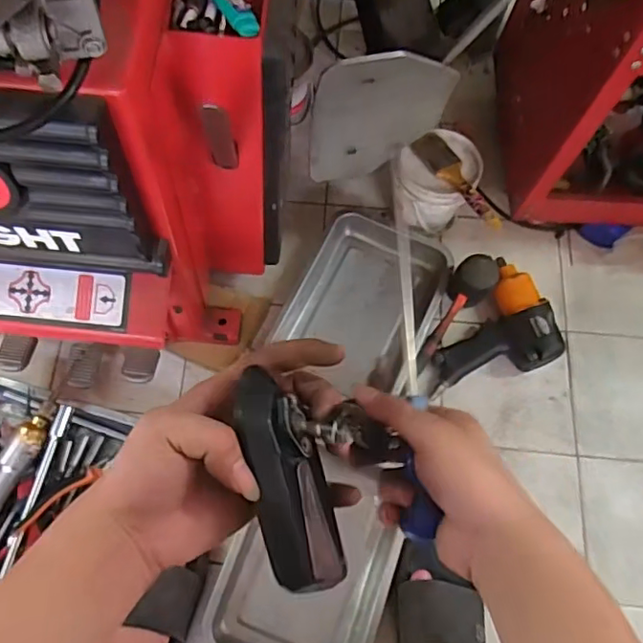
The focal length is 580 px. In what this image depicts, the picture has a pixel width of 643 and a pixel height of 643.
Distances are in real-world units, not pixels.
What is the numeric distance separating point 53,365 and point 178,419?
0.699 metres

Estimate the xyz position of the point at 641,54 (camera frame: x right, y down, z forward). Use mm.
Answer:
(344, -289, 670)

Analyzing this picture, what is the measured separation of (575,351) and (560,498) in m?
0.240

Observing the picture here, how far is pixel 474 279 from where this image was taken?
879mm

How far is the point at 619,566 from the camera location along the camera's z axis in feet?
2.759

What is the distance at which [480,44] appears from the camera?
3.963 ft

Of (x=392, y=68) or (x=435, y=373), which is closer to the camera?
(x=392, y=68)

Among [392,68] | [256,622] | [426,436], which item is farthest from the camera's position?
[256,622]

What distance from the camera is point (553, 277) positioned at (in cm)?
101.8

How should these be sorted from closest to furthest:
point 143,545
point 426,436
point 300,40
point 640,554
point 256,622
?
point 143,545
point 426,436
point 256,622
point 640,554
point 300,40

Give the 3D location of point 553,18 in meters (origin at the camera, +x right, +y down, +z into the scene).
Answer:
(0.319, -0.419, 0.851)

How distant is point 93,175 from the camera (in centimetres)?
47.5

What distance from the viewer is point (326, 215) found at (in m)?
1.043

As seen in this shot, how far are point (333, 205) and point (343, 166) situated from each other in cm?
24.0

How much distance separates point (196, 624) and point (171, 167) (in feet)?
1.908

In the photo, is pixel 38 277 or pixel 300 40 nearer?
pixel 38 277

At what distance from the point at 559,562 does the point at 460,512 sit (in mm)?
55

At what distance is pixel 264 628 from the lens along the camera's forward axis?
0.765 meters

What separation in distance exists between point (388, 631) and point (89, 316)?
1.837 ft

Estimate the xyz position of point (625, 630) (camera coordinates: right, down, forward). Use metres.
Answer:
(0.146, 0.150, 0.285)

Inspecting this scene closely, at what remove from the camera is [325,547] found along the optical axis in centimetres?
31.9

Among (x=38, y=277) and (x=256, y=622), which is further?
(x=256, y=622)

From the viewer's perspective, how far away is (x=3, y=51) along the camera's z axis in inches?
13.48
